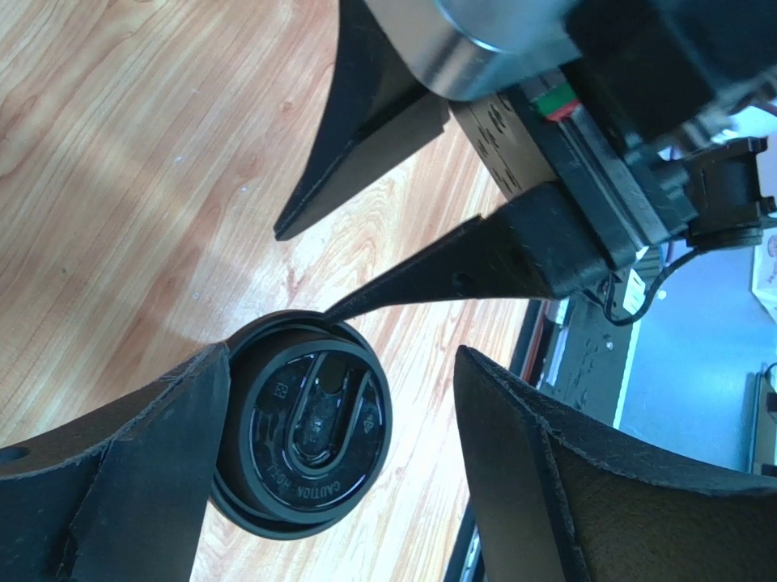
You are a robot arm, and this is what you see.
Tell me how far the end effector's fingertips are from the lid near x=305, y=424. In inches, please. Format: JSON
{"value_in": 2.3}

